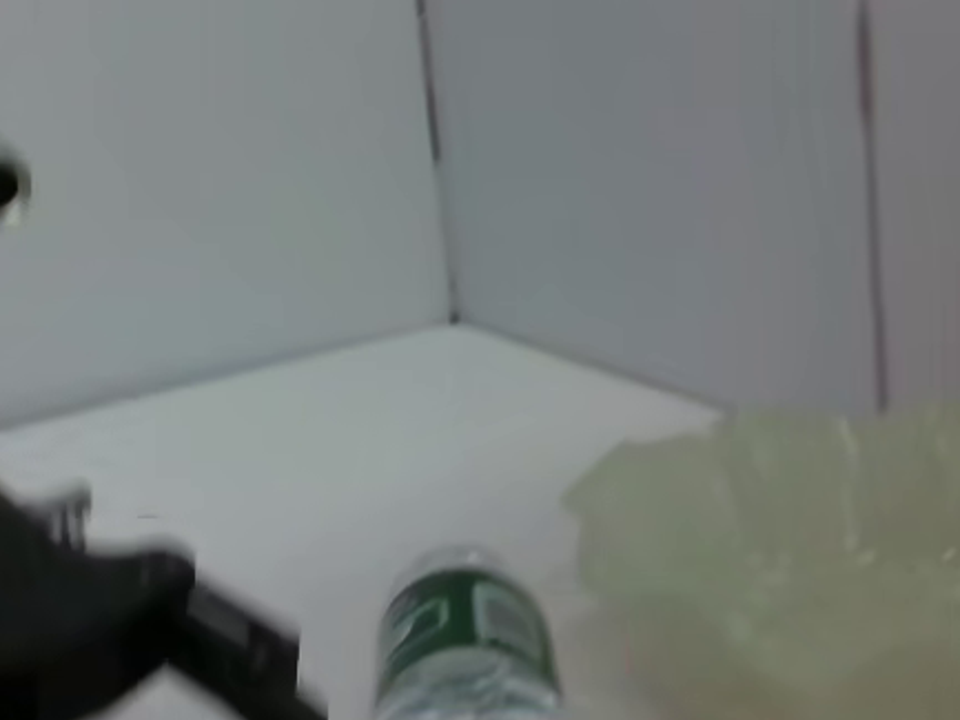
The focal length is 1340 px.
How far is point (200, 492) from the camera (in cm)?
72.8
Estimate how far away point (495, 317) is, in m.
0.970
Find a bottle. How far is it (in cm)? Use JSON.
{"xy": [464, 641], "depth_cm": 40.7}
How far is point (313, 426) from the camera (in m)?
0.815
